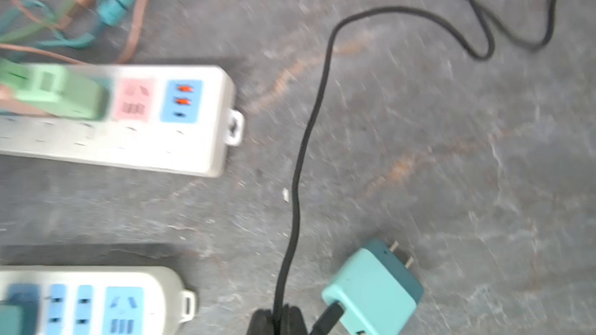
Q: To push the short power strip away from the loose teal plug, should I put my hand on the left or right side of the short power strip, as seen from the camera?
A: right
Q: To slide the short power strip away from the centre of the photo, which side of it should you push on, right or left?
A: right
